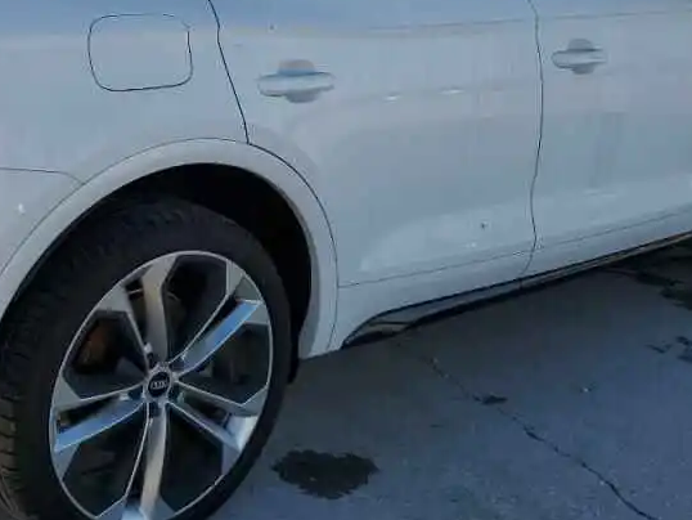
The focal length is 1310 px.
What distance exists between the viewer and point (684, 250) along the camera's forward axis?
5197 mm

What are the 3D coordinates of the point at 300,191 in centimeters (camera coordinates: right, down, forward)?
(-11, -16, 300)

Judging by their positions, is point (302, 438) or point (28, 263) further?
point (302, 438)

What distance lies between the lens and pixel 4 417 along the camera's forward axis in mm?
2597

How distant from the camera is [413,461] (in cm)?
351

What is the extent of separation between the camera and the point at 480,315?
4513mm

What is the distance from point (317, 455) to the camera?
3499 millimetres

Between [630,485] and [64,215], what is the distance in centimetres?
171

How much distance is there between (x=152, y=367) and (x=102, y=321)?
17 cm

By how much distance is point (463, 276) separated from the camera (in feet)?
11.5

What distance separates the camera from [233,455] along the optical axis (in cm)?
308

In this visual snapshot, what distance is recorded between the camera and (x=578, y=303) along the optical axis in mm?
4709

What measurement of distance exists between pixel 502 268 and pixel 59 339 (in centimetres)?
143

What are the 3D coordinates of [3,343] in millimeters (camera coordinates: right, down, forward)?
(-686, 168, 2588)

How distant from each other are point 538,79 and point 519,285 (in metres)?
0.58

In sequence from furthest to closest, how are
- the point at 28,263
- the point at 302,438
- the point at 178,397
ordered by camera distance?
the point at 302,438, the point at 178,397, the point at 28,263

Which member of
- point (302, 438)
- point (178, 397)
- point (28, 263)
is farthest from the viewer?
point (302, 438)

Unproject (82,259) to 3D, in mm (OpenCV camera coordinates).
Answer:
(-530, 0, 2611)

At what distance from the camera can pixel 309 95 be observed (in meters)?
2.96

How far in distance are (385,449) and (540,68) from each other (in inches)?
42.9

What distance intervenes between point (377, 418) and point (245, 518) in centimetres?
67

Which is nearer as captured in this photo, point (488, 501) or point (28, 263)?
point (28, 263)
